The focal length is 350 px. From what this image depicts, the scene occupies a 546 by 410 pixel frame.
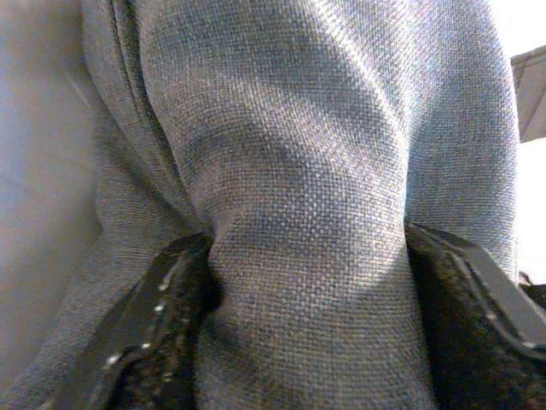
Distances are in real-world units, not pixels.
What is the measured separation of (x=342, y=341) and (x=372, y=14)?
2.94 inches

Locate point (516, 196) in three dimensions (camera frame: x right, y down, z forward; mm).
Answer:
(72, -3, 103)

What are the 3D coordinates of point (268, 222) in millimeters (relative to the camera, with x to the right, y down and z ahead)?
(-2, 3, 72)

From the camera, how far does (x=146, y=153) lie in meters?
0.096

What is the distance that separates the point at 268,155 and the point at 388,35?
4.5 centimetres

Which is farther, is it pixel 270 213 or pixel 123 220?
pixel 123 220

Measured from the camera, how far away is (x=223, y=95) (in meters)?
0.076

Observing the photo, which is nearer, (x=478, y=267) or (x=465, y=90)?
(x=478, y=267)

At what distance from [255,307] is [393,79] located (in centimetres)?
6.4

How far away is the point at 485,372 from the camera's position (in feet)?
0.198

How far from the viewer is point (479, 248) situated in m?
0.073

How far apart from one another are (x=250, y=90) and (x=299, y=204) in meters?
0.027

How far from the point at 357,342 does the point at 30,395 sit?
7.5cm

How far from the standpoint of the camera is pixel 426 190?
4.19 inches

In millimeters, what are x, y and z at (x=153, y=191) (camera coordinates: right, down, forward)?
(-39, -4, 109)

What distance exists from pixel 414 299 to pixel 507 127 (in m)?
0.065

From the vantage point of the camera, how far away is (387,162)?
7.9 centimetres

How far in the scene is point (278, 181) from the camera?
2.82 inches

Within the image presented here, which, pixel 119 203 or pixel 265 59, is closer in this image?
pixel 265 59

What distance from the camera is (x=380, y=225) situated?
0.075 meters

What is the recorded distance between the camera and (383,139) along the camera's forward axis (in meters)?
0.078
